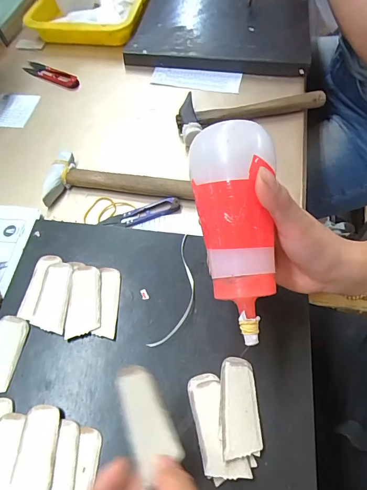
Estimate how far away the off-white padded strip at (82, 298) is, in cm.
34.9
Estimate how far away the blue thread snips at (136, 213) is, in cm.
43.0
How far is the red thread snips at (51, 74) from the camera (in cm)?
58.4
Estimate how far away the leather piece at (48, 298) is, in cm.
35.2
